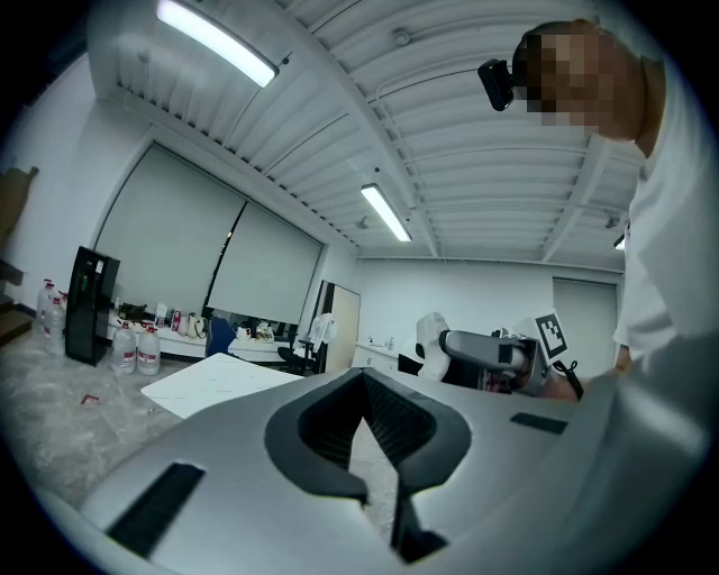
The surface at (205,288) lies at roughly 2.0 meters from the camera.
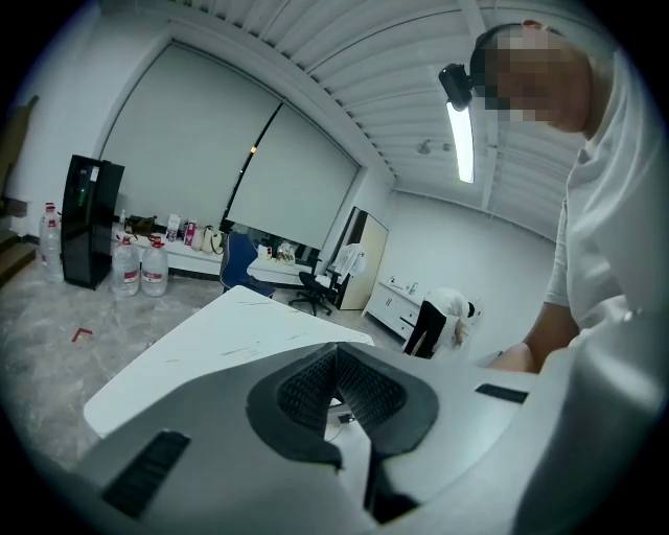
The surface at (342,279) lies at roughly 2.3 meters from the camera.
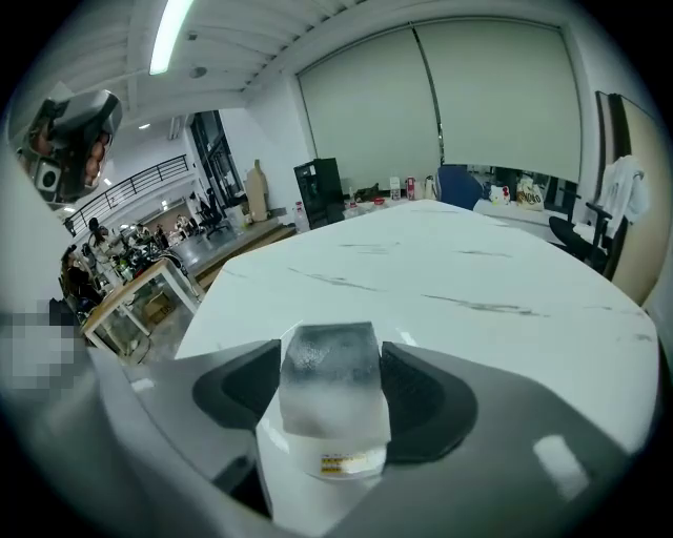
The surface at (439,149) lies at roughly 1.4 meters from the camera.
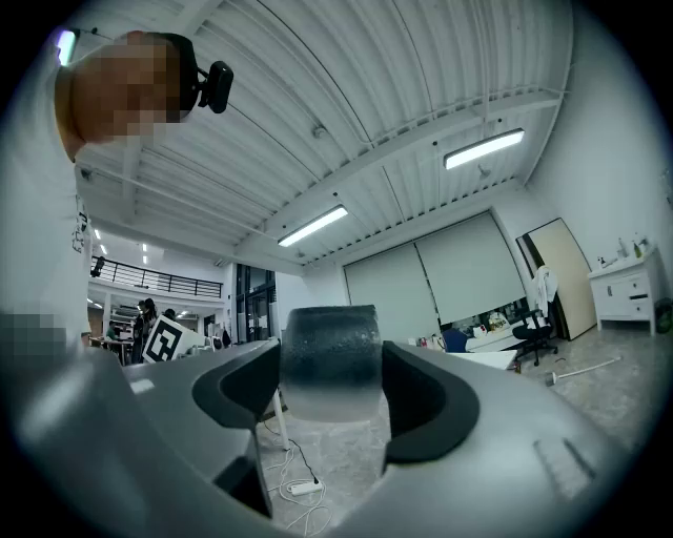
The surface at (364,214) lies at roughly 2.8 meters from the camera.
